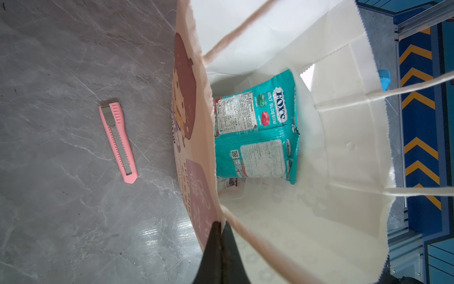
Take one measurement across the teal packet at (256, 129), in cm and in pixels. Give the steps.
Actual span ≈ 11.9 cm
Edges: (256, 86), (257, 177)
Span in pixels = √((257 − 256)² + (177 − 86)²) = 91 px
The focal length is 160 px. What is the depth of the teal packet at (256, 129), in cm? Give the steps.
Depth = focal length × actual span ÷ span in pixels = 160 × 11.9 ÷ 91 = 20.9 cm
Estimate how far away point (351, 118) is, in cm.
16.0
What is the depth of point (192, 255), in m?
0.344
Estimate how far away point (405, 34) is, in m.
0.604
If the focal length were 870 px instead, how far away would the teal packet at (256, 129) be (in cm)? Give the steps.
Depth = focal length × actual span ÷ span in pixels = 870 × 11.9 ÷ 91 = 113.8 cm
